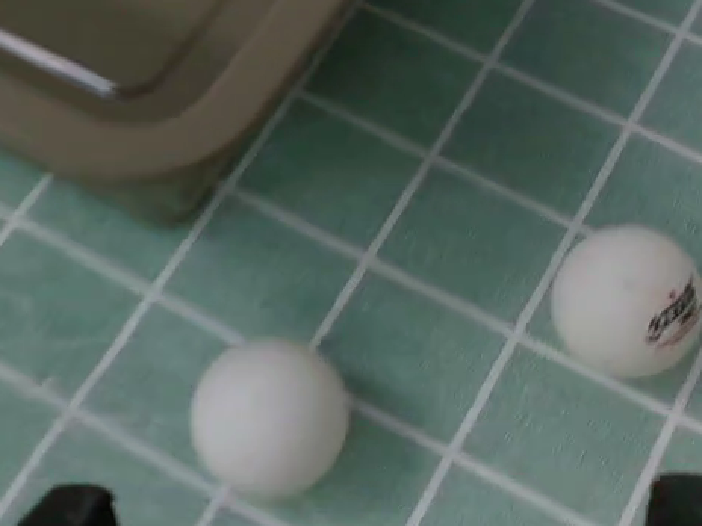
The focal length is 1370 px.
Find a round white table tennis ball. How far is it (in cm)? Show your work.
Location: (271, 401)
Edge pixels: (270, 340), (270, 498)
Apparent size = 498 - 340 = 158 px
Physical size ≈ 3.9 cm
Depth = focal length × physical size / apparent size = 1370 × 3.9 / 158 = 33.8 cm
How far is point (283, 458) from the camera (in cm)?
33.5
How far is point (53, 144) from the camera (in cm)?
30.7
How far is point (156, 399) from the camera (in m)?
0.371
